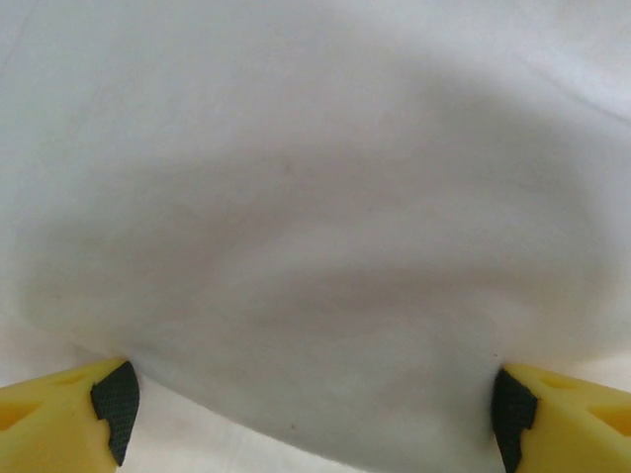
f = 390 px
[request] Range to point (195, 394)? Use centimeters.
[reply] 9.7 cm
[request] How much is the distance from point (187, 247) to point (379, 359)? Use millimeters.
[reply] 53 mm
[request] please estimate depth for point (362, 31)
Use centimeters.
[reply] 8.3 cm
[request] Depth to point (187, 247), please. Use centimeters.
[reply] 9.1 cm
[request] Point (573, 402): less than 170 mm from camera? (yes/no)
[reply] Yes
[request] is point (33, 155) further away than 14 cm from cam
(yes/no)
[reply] No
